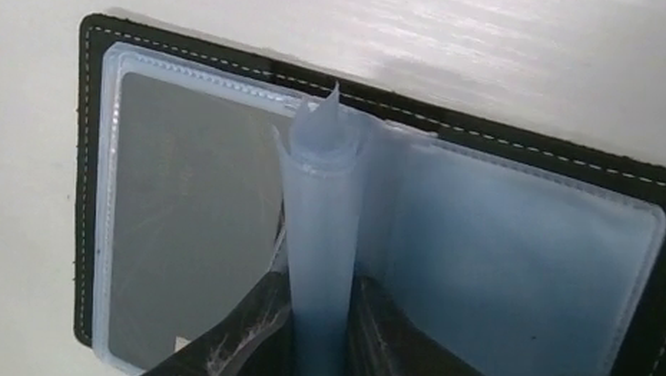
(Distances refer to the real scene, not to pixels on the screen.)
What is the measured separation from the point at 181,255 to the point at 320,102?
68 mm

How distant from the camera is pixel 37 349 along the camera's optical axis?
0.726 feet

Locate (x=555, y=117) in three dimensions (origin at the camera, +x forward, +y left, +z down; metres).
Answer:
(0.125, -0.045, -0.014)

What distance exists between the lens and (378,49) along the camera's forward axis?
5.43 inches

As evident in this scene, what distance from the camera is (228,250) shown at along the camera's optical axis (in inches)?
6.68

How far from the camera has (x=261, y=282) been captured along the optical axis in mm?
132

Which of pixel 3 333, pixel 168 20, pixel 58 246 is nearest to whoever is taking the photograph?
pixel 168 20

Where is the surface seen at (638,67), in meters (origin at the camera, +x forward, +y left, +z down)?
(0.116, -0.057, -0.022)

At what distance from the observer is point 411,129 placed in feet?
0.448

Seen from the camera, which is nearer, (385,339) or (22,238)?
(385,339)

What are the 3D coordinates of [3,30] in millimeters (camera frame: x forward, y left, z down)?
(190, 101, -48)

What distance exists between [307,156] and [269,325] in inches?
1.30

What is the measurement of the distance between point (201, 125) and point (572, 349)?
0.342 feet

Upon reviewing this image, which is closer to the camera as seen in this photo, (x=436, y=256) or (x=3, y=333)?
(x=436, y=256)

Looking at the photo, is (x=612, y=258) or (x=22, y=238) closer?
(x=612, y=258)

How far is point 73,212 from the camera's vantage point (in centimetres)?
19.5

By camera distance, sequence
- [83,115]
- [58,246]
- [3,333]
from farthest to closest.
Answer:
[3,333] > [58,246] > [83,115]

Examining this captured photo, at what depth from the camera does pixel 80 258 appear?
0.646 feet

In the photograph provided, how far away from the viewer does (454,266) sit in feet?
0.439

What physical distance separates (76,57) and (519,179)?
0.129 m

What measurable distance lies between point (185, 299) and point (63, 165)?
58 millimetres

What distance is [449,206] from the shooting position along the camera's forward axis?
0.433ft
